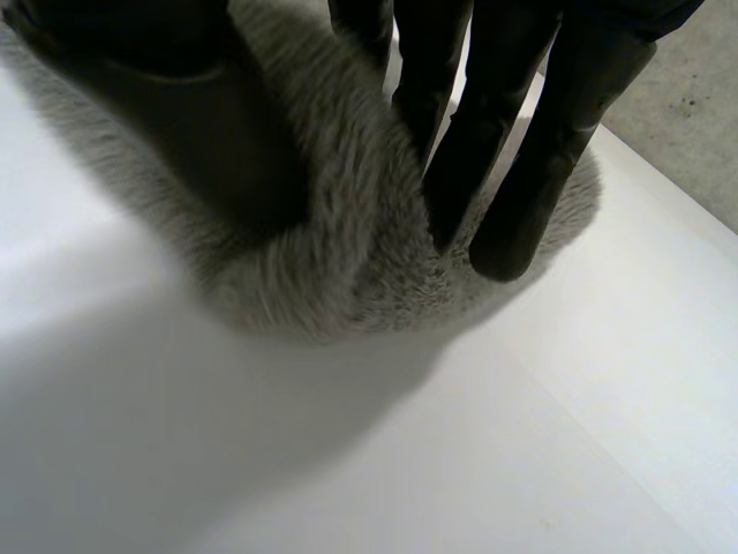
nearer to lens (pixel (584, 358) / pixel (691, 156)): pixel (584, 358)
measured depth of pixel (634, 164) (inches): 21.1
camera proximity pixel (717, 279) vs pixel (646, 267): pixel (646, 267)
